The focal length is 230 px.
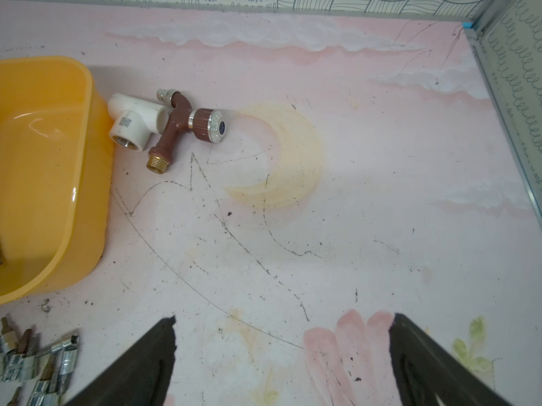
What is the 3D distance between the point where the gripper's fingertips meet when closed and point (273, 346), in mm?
162

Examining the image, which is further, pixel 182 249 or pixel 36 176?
pixel 36 176

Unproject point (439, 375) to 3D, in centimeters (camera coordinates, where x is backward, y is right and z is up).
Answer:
(-6.6, 4.9, -4.7)

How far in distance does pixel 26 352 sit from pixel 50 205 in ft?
0.46

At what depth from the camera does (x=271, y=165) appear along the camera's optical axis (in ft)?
0.97

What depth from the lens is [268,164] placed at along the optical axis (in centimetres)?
29.8

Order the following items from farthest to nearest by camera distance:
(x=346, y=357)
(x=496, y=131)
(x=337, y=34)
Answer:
1. (x=337, y=34)
2. (x=496, y=131)
3. (x=346, y=357)

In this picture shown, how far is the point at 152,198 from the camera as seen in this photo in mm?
281

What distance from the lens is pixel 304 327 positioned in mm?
239

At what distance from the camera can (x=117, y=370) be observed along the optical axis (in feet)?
0.23

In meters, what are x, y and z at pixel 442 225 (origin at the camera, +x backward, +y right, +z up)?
(-0.274, 0.213, -0.026)

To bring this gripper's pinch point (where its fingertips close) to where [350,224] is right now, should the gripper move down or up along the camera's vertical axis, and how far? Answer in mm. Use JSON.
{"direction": "up", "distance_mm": 25}

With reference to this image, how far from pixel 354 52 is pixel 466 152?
0.22m

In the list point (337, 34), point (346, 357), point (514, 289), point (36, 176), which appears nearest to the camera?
point (346, 357)

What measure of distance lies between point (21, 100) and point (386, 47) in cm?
52.5

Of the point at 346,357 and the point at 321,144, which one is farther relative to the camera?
the point at 321,144

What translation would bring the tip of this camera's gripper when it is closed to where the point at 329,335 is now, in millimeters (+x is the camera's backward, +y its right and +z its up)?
(-140, 56, -79)

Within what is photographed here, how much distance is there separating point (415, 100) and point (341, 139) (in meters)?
0.14

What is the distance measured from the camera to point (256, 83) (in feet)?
1.12

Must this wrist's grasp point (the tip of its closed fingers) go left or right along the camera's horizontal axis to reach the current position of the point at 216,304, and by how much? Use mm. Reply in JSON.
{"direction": "left", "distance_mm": 61}

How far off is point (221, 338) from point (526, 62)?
0.60 metres

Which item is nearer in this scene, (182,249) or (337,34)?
(182,249)

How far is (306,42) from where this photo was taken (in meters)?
0.37

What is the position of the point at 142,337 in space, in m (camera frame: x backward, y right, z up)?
(-0.084, -0.046, -0.045)

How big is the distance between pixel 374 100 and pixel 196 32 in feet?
0.99

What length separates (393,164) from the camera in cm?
29.9

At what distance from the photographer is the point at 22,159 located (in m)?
0.29
